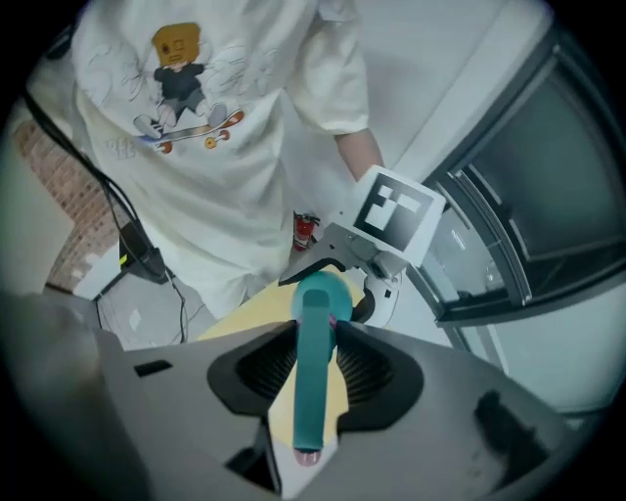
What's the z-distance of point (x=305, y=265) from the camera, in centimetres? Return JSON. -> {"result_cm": 17}
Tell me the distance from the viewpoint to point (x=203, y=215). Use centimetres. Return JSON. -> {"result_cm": 19}
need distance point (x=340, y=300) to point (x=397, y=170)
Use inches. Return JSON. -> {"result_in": 23}
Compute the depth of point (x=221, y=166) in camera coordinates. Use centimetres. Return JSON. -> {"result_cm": 16}
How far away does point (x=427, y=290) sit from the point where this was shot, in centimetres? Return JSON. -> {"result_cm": 101}
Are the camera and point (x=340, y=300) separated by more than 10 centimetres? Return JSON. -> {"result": true}
